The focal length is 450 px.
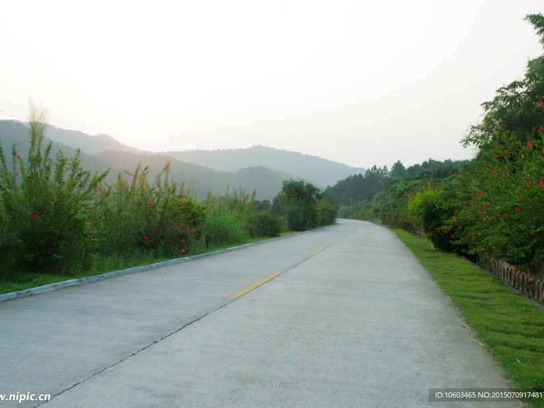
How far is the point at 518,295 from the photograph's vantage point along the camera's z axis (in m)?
9.22

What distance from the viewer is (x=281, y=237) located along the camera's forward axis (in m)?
26.7

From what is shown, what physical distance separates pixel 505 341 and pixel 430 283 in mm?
4870

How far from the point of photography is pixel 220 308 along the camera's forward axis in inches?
276

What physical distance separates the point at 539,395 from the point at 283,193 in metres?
38.8

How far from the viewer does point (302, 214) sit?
40.2m

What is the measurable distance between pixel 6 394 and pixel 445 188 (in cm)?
1950

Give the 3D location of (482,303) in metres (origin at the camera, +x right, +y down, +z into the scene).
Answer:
(3.77, 1.79, 8.34)

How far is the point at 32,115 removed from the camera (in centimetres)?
973

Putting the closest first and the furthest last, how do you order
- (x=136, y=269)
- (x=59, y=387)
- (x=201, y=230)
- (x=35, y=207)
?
1. (x=59, y=387)
2. (x=35, y=207)
3. (x=136, y=269)
4. (x=201, y=230)

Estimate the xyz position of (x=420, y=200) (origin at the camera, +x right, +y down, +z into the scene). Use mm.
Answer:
(6773, -165, 21111)

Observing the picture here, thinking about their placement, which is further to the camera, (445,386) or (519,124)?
(519,124)

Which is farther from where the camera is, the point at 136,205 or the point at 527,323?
the point at 136,205

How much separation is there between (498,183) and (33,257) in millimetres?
9814

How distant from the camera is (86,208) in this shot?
9963mm

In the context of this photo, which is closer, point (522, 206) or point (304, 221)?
point (522, 206)

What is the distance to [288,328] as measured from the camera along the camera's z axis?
6051 mm

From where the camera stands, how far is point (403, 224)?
1792 inches

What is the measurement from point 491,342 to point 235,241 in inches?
599

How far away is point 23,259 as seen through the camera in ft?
29.3

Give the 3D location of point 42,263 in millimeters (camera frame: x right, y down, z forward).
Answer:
(-4754, 1233, 9150)

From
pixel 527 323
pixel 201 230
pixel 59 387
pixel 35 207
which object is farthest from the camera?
pixel 201 230

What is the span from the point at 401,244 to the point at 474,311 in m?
16.4
